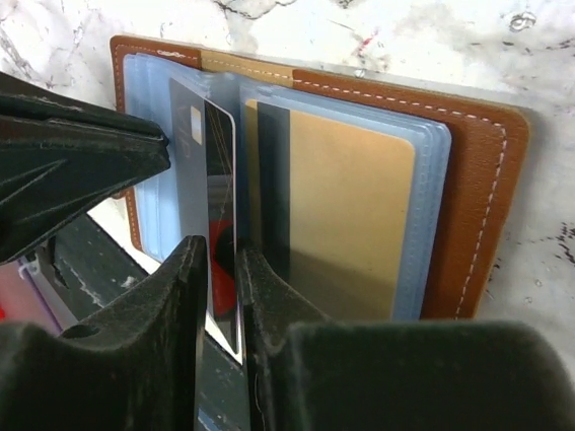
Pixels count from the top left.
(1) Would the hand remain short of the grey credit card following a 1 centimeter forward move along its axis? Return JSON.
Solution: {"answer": true}
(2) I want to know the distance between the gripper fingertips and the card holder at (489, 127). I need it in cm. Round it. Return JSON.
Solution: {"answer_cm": 9}
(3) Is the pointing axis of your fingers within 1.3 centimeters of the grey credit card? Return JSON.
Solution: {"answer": false}
